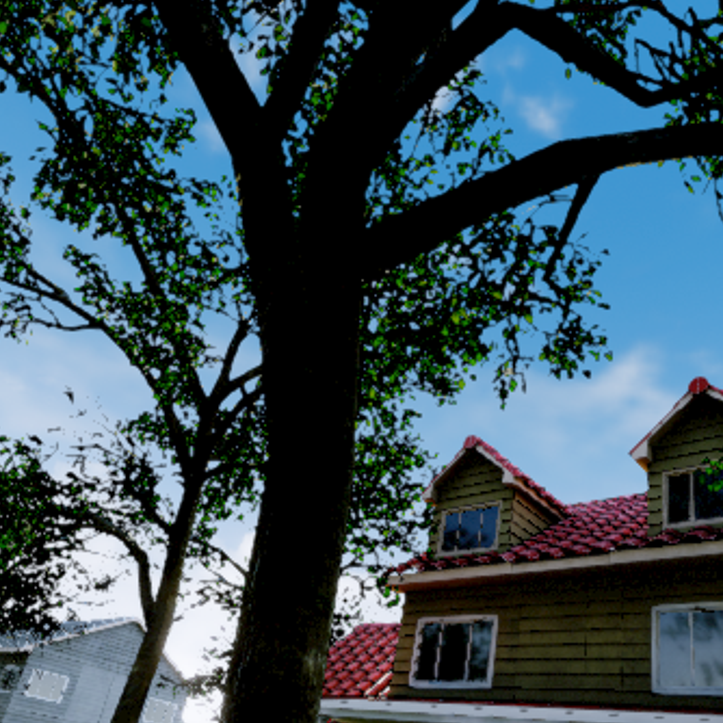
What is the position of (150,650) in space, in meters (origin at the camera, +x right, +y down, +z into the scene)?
(-5.13, 7.21, 16.71)

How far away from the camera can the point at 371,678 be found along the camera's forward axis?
15.9m

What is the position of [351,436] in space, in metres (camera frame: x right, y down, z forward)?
(-0.04, 0.51, 4.46)

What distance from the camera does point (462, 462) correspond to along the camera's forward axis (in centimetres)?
1528

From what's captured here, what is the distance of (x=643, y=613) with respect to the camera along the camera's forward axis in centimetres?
1059

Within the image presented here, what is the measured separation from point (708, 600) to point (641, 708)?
2.87m

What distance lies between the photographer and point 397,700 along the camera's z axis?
34.8 ft

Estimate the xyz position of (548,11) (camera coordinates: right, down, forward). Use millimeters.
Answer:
(1260, -2239, 4812)

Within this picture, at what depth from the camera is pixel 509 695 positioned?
1141cm

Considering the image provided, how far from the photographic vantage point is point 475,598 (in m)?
13.1

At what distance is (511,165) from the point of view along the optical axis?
561 cm

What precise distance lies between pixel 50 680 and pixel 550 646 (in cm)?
3474

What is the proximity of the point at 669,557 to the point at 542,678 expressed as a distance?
3100mm

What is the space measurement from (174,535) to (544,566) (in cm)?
1022

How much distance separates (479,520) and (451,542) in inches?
31.5

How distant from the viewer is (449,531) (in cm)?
1463

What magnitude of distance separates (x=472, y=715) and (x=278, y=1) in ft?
32.0

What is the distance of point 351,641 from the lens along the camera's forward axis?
62.1 feet
